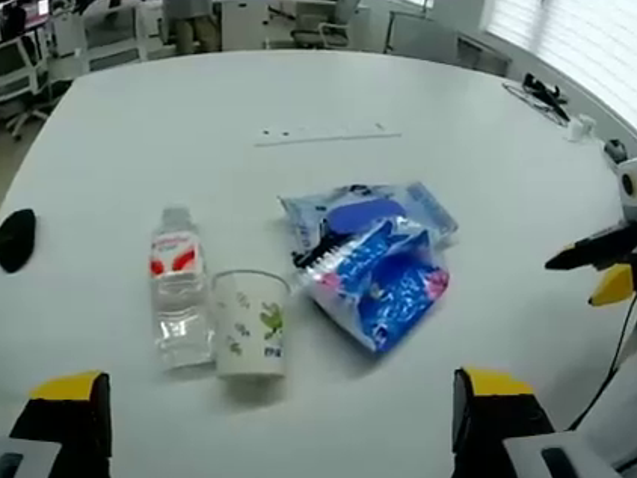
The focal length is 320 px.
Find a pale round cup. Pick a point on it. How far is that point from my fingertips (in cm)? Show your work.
Where the fingertips would meet: at (274, 358), depth ≈ 12.4 cm
Pale round cup: at (248, 296), depth ≈ 24.2 cm
Forward = object depth - fingertip depth = 24.2 - 12.4 = 11.8 cm
Right of the fingertips ≈ -2.3 cm
Down from the fingertips ≈ -0.4 cm
Distance = sqrt(forward^2 + right^2 + down^2) = sqrt(11.8^2 + (-2.3)^2 + (-0.4)^2) = 12.0 cm
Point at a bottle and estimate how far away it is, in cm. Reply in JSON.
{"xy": [177, 270], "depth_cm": 26.4}
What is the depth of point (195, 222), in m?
0.380
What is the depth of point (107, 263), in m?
0.329
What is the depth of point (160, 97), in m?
0.635
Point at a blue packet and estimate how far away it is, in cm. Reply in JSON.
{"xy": [379, 282], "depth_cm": 29.1}
